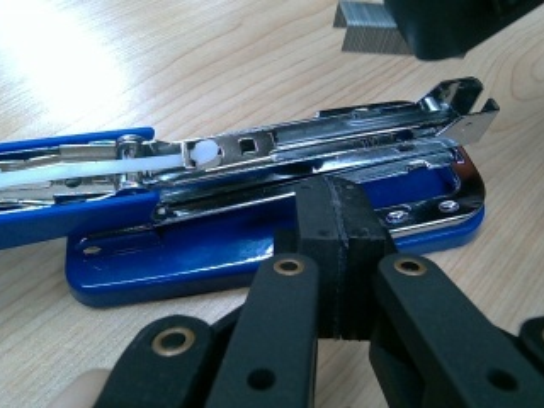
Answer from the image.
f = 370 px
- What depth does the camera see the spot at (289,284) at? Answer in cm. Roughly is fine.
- About 6 cm.
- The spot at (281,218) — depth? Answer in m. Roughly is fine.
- Close to 0.11 m.
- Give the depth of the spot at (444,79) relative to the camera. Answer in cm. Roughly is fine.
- I'd estimate 17 cm.
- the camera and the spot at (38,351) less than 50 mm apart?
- No
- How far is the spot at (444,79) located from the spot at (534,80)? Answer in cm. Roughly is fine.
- Around 5 cm, point to point.
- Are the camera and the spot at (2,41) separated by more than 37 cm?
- No
